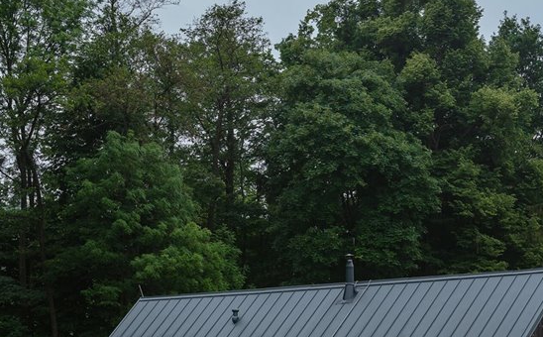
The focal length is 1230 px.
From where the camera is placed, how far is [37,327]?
128ft

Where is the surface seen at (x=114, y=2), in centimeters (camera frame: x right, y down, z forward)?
(-563, -595, 4399)

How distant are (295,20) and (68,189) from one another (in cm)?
1534

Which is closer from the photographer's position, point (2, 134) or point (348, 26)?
point (2, 134)

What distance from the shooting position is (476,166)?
43374 millimetres

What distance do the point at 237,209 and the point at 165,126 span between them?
13.6 feet

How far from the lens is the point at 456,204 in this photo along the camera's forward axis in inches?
1673

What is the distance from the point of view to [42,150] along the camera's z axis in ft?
132

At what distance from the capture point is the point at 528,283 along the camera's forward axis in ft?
86.1

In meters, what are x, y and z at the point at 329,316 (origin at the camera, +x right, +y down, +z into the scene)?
(1.31, 3.35, 27.69)

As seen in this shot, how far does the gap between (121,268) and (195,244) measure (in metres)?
2.47

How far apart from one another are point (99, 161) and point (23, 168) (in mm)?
3831

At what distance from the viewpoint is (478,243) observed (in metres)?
41.9

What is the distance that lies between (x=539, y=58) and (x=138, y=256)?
25446 millimetres

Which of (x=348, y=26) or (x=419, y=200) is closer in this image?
(x=419, y=200)

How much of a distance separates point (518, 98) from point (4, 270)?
61.9ft

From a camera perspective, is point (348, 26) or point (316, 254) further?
point (348, 26)

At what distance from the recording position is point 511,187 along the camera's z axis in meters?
45.0

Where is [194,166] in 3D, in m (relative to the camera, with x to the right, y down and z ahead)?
(-2.72, -0.09, 43.43)

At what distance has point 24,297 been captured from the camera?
37914mm

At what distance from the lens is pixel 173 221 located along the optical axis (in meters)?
37.3
